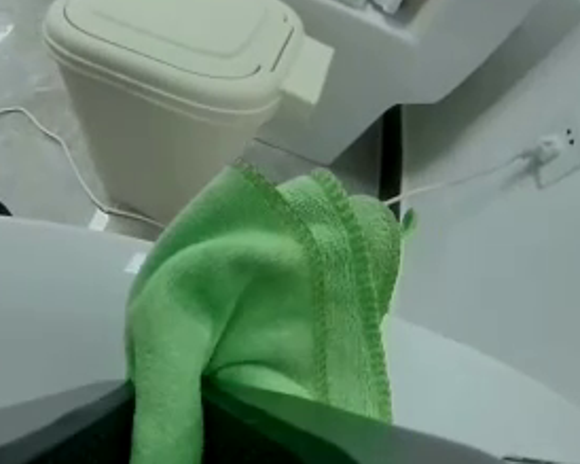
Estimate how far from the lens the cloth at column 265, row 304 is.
10.6 centimetres

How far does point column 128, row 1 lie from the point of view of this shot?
26.1 centimetres

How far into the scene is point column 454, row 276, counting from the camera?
51.4 centimetres

